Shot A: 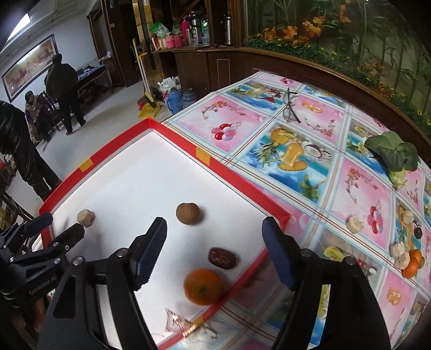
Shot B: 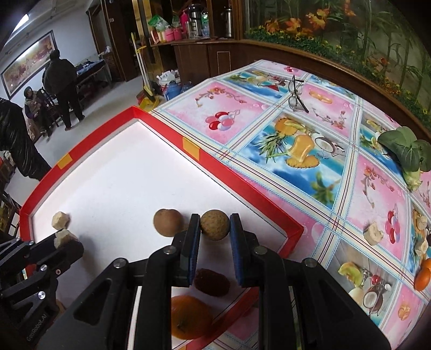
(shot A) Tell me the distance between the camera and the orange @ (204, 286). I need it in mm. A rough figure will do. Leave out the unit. 107
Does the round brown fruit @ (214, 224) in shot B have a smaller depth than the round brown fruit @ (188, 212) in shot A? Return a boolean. True
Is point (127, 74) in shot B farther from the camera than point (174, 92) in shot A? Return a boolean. True
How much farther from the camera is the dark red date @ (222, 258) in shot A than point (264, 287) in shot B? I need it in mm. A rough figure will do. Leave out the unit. 82
